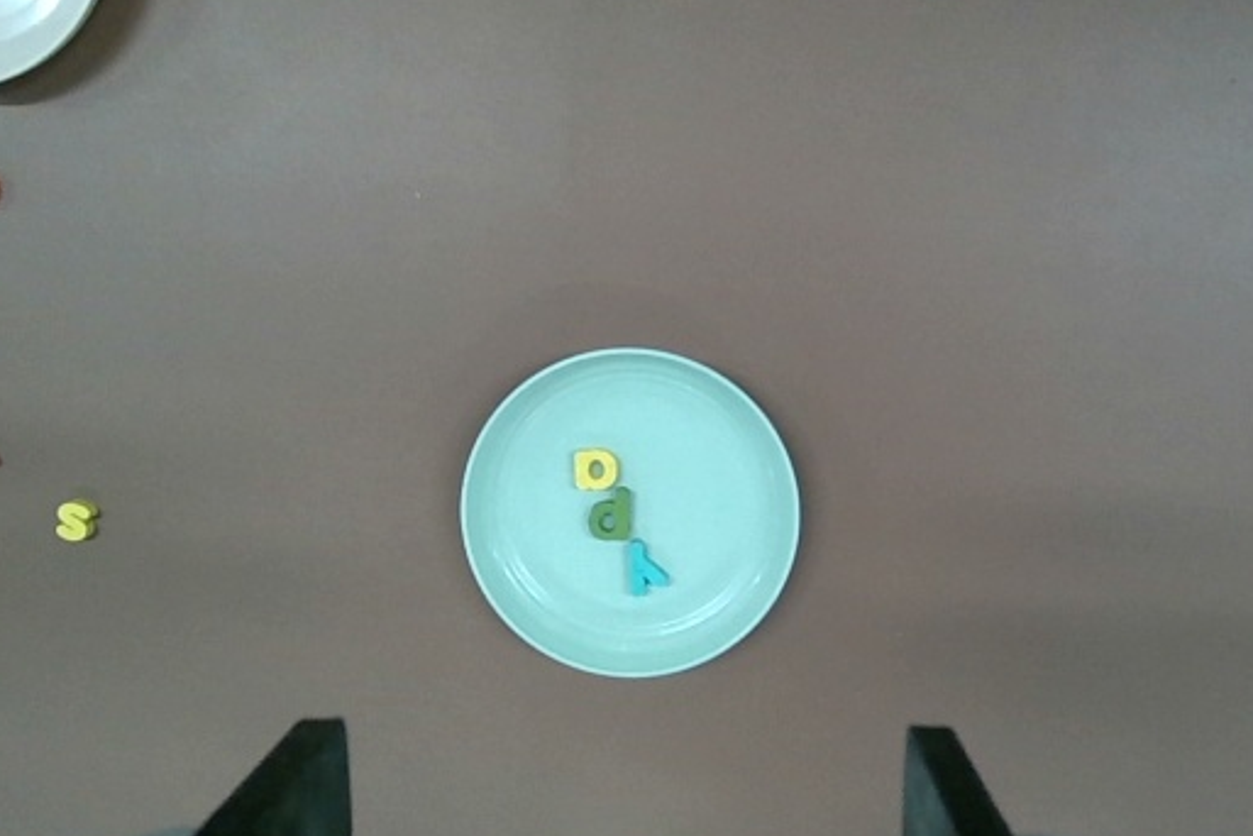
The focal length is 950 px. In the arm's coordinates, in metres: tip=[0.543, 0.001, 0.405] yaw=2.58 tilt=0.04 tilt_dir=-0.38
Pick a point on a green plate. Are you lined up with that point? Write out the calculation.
Green plate: at (729, 448)
Going straight down, the gripper lands at: (697, 419)
Offset right in the picture: about 0.018 m
Offset up in the picture: about -0.017 m
Picture right, in the arm's axes = (cos(yaw), sin(yaw)) = (cos(2.58), sin(2.58)) = (-0.846, 0.533)
Picture up, in the arm's axes = (-sin(yaw), cos(yaw)) = (-0.533, -0.846)
Move = offset right * picture right + offset up * picture up = 0.018 * (-0.846, 0.533) + (-0.017) * (-0.533, -0.846) = (-0.006, 0.024) m
Target = tip + move = (0.543, 0.001) + (-0.006, 0.024) = (0.537, 0.025) m
Distance to move = sqrt((-0.006)^2 + 0.024^2) = 0.025 m
Lined up (within 0.02 m)? 0.025 >= 0.02, so no
